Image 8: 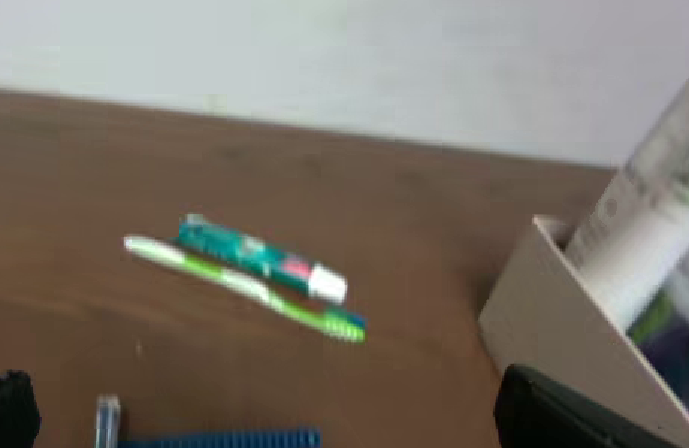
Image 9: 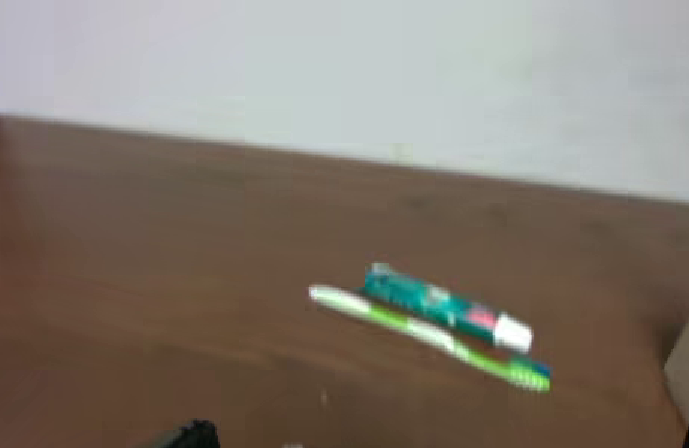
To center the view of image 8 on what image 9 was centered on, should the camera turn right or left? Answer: left
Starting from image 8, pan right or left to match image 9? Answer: left
